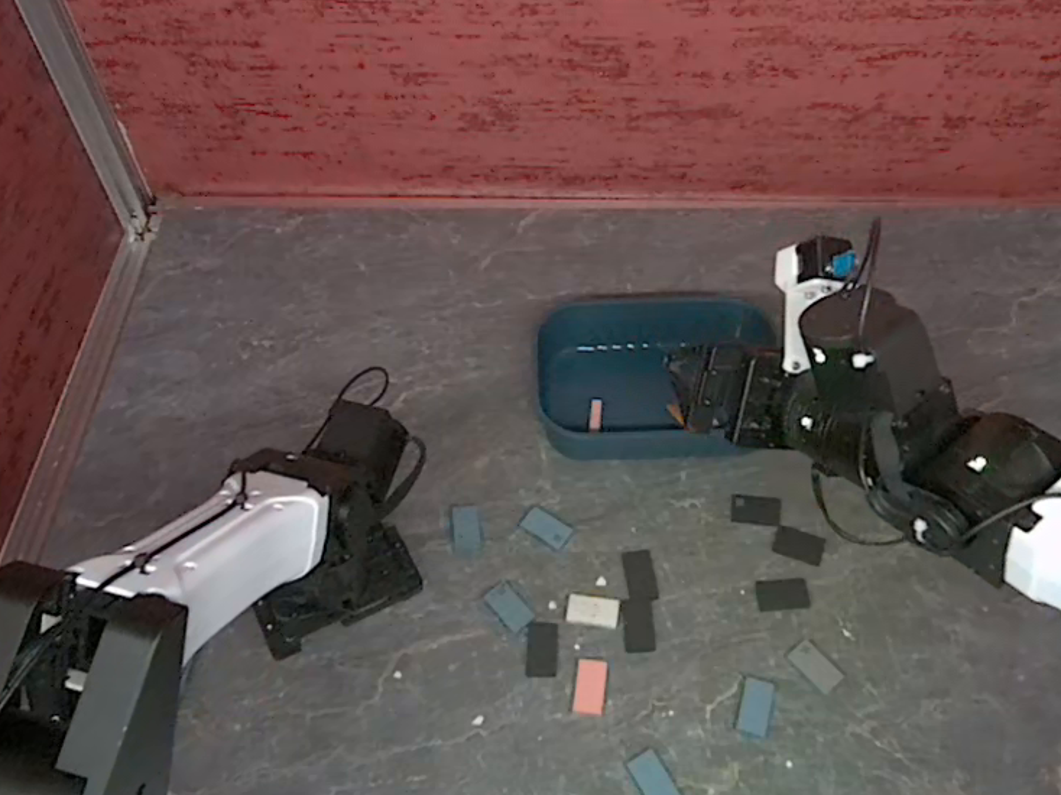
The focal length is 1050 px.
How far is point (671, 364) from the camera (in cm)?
77.1
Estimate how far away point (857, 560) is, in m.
0.958
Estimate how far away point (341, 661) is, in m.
0.891
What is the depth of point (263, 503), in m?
0.618
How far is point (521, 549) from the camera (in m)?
0.959
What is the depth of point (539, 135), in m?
1.182
